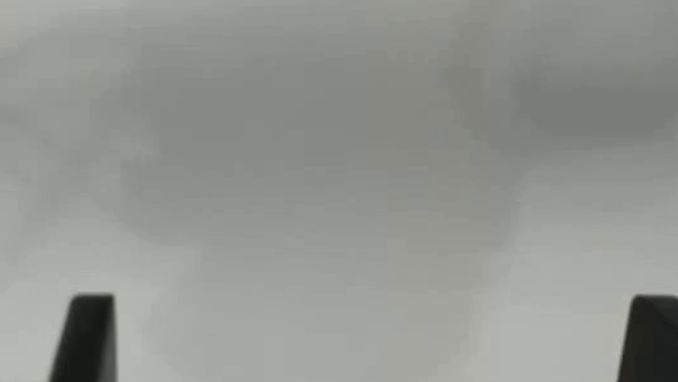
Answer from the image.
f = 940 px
Based on this photo, what's the distance between pixel (677, 258) and pixel (473, 296)?
A) 181 millimeters B) 20 millimeters C) 41 millimeters D) 87 millimeters
D)
Tell me whether pixel (305, 103) is closer to the camera than pixel (473, 296).
A) Yes B) No
A)
Pixel (677, 258) nearer to the lens than pixel (476, 0)?
A) Yes B) No
B)
What is the depth value of pixel (419, 260)?
A) 434 millimeters B) 1814 millimeters C) 699 millimeters D) 1126 millimeters
A)
Which lies at the greater depth: pixel (22, 253) or pixel (104, 376)?
A) pixel (22, 253) B) pixel (104, 376)
A)
